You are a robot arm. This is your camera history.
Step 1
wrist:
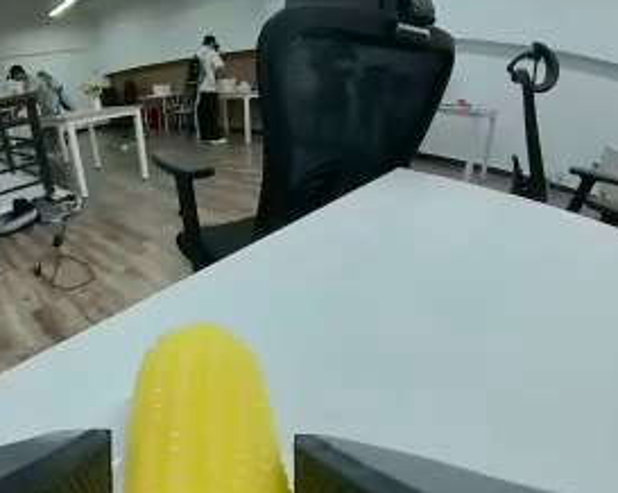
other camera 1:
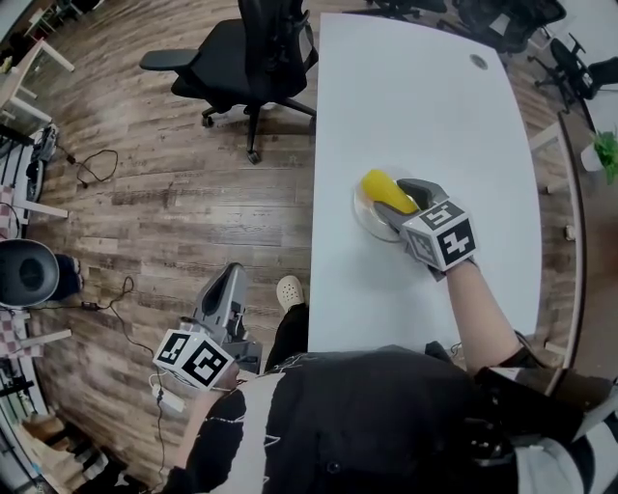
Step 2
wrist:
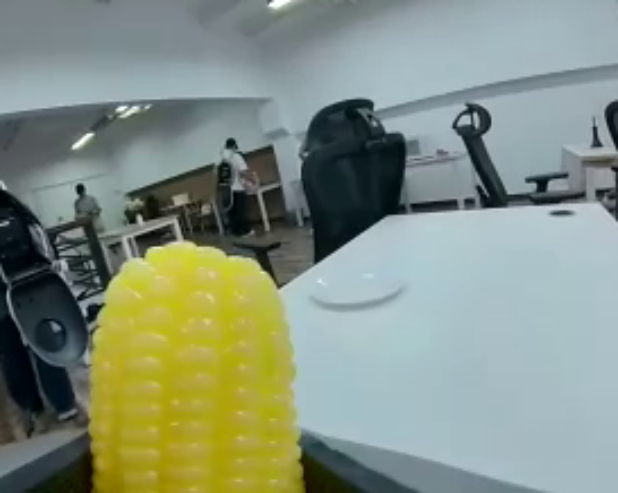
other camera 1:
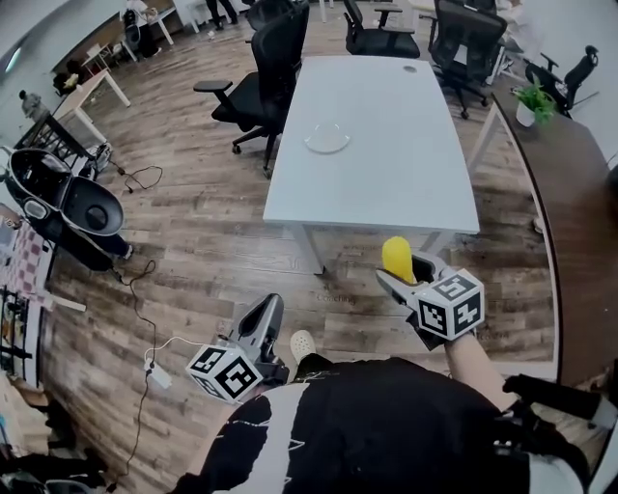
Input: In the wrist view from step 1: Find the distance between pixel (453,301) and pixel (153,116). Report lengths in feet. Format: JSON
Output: {"result_ft": 20}
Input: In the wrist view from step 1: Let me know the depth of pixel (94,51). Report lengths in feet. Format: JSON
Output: {"result_ft": 17}
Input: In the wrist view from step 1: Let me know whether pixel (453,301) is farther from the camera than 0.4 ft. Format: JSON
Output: {"result": true}
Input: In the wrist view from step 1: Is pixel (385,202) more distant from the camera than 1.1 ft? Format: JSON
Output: {"result": true}
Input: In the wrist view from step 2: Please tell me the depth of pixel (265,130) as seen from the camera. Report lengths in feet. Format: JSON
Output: {"result_ft": 19}
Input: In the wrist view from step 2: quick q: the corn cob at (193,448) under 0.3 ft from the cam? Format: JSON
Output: {"result": true}
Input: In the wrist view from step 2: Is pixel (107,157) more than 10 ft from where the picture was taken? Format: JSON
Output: {"result": true}
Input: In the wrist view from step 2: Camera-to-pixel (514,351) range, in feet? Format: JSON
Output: {"result_ft": 1}
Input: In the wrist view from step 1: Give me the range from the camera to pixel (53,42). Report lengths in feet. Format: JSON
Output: {"result_ft": 15}
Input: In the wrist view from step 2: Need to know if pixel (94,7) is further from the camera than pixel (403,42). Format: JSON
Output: {"result": false}
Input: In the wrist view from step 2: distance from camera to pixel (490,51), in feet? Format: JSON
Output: {"result_ft": 12}
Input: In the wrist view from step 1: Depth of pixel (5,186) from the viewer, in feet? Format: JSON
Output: {"result_ft": 8}
